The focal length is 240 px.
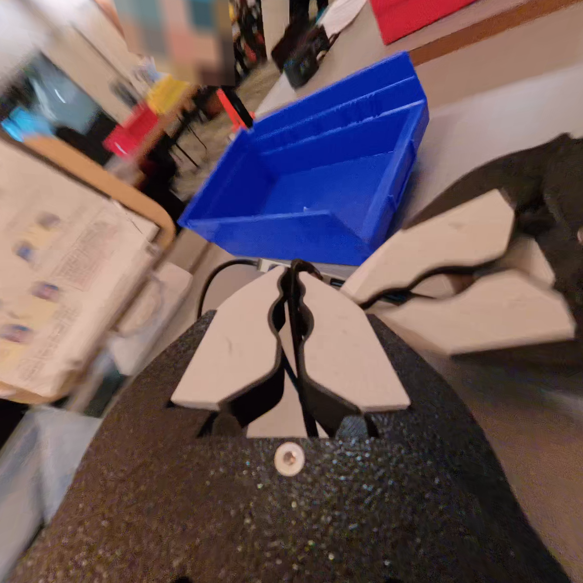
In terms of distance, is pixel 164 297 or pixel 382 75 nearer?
pixel 382 75

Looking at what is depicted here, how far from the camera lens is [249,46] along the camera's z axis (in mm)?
4285

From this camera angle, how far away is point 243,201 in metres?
0.44

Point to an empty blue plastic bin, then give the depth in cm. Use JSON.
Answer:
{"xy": [315, 176], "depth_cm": 41.3}

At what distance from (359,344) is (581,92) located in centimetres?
36.3

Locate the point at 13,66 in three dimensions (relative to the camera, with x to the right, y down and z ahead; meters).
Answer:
(-5.340, -4.336, 4.704)

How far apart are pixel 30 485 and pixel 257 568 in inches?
19.94

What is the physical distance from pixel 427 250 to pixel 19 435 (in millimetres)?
556

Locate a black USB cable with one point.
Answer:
(294,331)

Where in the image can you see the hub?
[268,265]

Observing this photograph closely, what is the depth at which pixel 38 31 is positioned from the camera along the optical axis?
4.81 m

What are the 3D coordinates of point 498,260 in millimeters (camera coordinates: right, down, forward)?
(86, -13, 101)

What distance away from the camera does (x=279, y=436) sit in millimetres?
241

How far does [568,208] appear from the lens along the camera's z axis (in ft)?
0.30

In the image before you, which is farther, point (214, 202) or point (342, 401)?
point (214, 202)

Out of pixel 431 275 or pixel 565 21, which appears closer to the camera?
pixel 431 275

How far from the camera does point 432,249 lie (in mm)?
110

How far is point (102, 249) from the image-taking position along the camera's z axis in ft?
1.22

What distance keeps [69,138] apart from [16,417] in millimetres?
2143

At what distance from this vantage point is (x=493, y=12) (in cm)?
33.9
